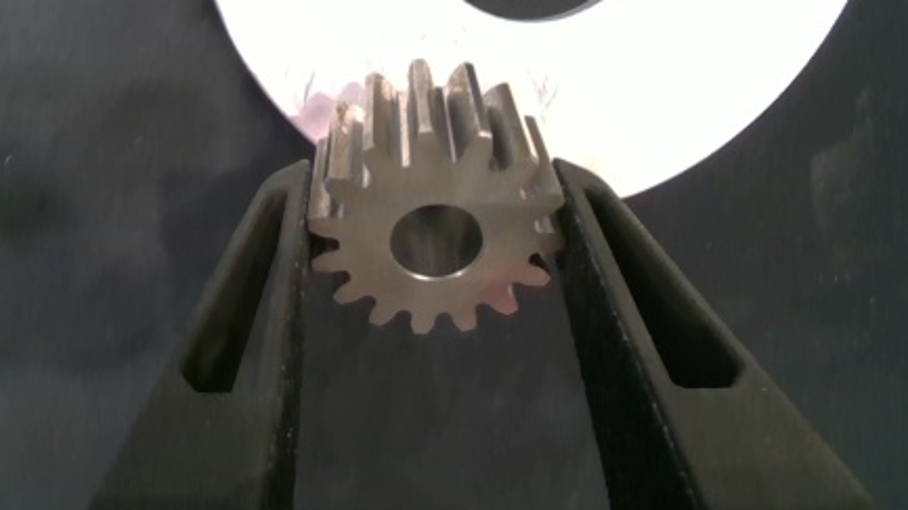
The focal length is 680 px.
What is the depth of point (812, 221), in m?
0.165
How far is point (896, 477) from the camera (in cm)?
19.4
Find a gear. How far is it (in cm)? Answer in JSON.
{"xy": [437, 189], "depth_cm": 10.4}
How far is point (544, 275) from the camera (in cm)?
11.3
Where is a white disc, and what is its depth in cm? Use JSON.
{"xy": [646, 74], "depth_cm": 14.5}
